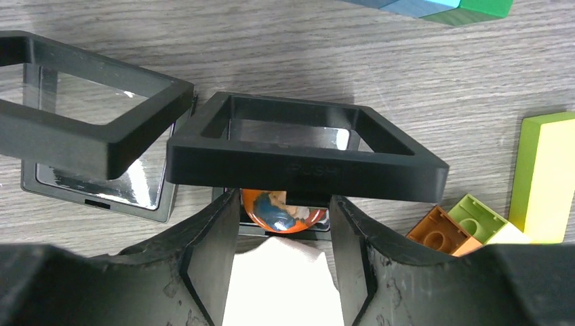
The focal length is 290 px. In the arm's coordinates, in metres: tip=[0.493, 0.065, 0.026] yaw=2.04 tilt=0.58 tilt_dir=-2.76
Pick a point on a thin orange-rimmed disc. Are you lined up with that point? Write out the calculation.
Thin orange-rimmed disc: pixel (282, 219)
Going straight down, the gripper lands at: (283, 197)
Offset right in the picture: about 0.000 m
Offset up in the picture: about -0.009 m
Picture right, in the arm's axes = (cos(yaw), sin(yaw)) = (cos(2.04), sin(2.04)) = (-0.452, 0.892)
Picture up, in the arm's axes = (-sin(yaw), cos(yaw)) = (-0.892, -0.452)
Move = offset right * picture right + offset up * picture up = 0.000 * (-0.452, 0.892) + (-0.009) * (-0.892, -0.452) = (0.008, 0.004) m
Goal = tip + move = (0.493, 0.065) + (0.008, 0.004) = (0.501, 0.069) m
Length of the move = sqrt(0.008^2 + 0.004^2) = 0.009 m
Lined up (within 0.02 m)? 0.009 < 0.02, so yes
